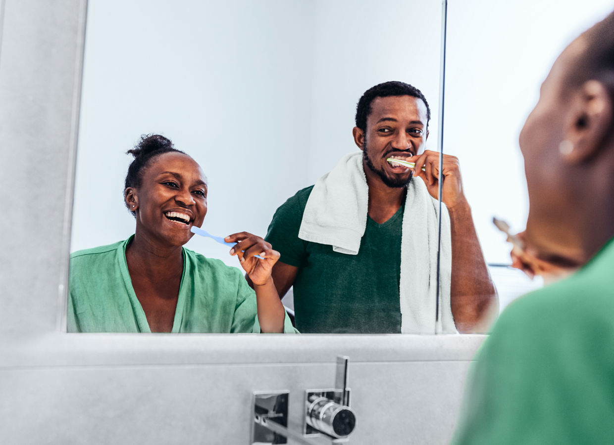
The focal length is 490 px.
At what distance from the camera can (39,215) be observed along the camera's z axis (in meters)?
0.70

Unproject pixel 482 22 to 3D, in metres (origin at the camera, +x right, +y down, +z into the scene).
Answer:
(0.41, -0.47, 1.15)

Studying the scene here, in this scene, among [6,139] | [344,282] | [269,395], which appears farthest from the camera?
[344,282]

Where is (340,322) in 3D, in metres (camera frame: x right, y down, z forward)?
(0.06, 0.19, 0.94)

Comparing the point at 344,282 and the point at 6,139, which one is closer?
the point at 6,139

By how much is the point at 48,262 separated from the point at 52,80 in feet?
0.87

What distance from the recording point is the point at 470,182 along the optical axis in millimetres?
1129

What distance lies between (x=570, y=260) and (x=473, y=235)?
232mm

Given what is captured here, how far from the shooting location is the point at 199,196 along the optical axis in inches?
32.6

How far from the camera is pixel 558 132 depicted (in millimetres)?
416

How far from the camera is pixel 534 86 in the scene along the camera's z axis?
3.86 ft

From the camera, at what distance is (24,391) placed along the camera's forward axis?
0.67 m

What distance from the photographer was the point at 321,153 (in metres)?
0.94

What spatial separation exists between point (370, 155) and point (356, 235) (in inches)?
6.6

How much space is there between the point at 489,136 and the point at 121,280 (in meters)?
0.87

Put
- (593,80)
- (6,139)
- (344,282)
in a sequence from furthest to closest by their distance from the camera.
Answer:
(344,282) > (6,139) > (593,80)

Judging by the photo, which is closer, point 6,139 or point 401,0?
point 6,139

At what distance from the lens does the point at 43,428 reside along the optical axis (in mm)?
677

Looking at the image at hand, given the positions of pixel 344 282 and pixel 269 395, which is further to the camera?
pixel 344 282

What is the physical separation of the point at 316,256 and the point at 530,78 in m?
0.70

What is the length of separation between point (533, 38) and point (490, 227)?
476 mm

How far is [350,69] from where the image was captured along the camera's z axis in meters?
0.98

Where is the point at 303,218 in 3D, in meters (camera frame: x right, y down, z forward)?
(-0.01, -0.01, 0.94)
